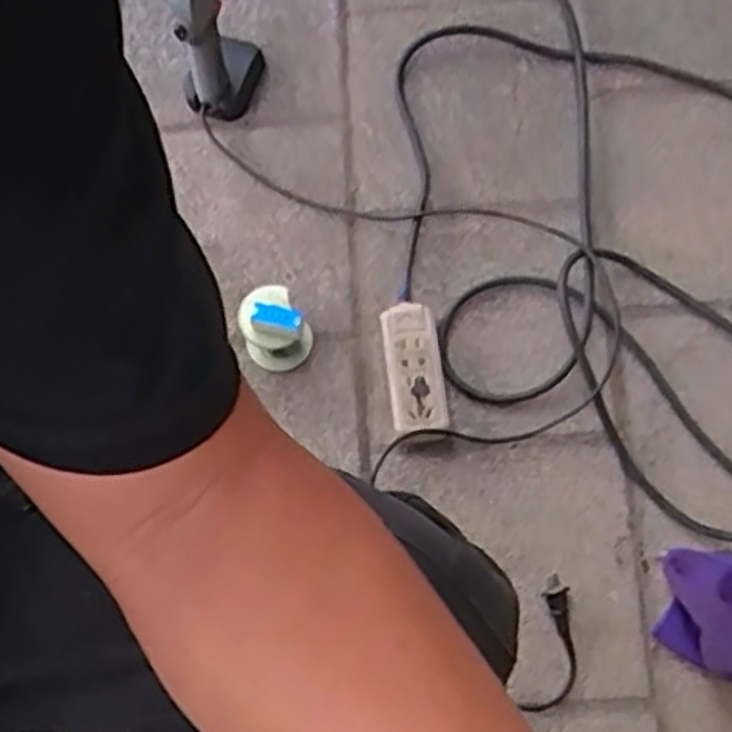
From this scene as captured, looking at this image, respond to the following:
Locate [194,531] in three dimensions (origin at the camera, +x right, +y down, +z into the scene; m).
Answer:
(-0.061, 0.059, 0.326)

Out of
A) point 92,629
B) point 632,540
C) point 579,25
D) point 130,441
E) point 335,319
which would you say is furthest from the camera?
point 579,25

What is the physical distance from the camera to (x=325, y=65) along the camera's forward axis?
3.452ft

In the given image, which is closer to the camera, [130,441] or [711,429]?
[130,441]

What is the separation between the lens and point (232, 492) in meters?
0.329

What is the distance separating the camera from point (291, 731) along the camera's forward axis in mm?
303

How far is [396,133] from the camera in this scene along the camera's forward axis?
1.030 m

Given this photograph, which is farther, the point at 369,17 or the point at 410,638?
the point at 369,17

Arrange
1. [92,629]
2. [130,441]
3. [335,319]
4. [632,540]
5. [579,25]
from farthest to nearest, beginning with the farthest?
[579,25] → [335,319] → [632,540] → [92,629] → [130,441]

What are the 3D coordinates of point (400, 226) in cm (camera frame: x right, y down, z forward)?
(3.5, -14.1, 98.4)

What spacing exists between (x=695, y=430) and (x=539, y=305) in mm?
196

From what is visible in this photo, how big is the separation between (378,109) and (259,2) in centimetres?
18.3

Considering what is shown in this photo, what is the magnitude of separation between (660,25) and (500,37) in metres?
0.202

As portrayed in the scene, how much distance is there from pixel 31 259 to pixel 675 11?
3.360 feet

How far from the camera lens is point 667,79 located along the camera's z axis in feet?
3.457

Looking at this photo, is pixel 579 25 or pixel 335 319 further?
pixel 579 25

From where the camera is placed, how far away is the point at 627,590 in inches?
33.63

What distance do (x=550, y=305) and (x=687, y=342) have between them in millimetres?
139

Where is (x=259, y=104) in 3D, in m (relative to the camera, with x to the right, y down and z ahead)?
(-0.113, -0.273, 1.023)

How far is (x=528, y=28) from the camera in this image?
105.6 centimetres

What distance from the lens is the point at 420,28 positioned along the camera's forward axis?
106.8 centimetres

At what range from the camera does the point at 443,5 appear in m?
1.070
